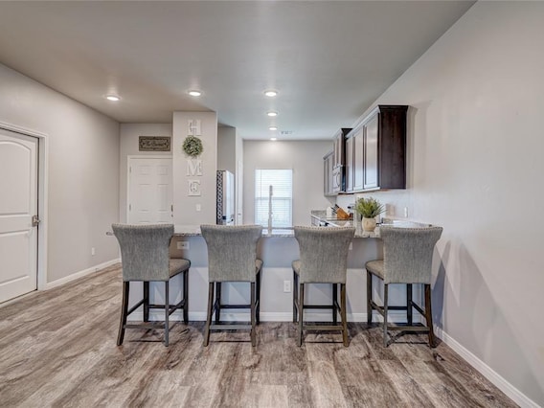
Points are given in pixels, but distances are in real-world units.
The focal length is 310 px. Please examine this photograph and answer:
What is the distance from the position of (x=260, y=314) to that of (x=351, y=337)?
0.92 metres

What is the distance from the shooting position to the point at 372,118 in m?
3.55

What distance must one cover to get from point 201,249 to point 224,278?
1.99ft

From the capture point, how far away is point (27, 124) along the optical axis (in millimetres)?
3802

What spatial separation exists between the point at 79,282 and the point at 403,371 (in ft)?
14.6

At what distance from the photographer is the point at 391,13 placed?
2.36 metres

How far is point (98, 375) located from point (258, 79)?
129 inches

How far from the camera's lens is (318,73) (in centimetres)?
349

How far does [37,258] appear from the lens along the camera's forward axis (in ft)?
13.3

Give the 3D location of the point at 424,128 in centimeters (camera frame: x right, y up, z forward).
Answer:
(149, 73, 296)

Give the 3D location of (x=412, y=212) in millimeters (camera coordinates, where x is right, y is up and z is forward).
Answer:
(1508, -87, 3272)

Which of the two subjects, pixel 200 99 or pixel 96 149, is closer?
pixel 200 99

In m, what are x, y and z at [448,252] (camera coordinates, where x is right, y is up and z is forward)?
(1.49, -0.41, 2.56)

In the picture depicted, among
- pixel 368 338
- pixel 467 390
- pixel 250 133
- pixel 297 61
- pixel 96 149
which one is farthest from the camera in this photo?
pixel 250 133

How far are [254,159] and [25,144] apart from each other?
14.7 feet

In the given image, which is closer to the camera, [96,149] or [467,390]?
[467,390]

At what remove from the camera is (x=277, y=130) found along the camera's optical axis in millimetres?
6417

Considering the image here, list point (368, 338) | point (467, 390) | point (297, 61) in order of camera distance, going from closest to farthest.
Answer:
point (467, 390) → point (368, 338) → point (297, 61)

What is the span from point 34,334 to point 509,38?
171 inches

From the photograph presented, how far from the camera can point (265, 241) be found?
3.12 m

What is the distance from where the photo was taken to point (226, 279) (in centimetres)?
259

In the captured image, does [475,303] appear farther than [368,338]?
No

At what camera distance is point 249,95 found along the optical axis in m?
4.24
